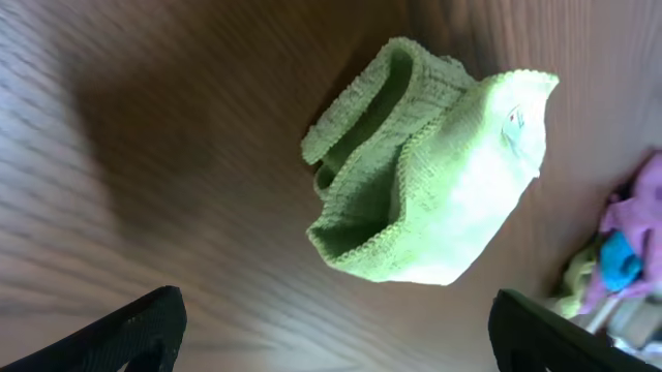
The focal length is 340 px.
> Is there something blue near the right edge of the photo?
Yes, there is something blue near the right edge of the photo.
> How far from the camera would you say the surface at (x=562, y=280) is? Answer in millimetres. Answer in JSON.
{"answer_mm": 539}
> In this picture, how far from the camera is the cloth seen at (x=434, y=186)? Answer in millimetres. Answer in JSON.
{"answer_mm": 138}
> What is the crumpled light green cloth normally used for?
It is normally used for wiping or drying surfaces.
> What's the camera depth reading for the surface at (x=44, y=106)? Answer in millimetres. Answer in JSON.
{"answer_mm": 97}
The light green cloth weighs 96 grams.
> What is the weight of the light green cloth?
The light green cloth weighs 96 grams.
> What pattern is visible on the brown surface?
The brown surface shows a streaked wood-grain pattern.
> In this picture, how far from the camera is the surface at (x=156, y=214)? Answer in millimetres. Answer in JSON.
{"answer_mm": 130}
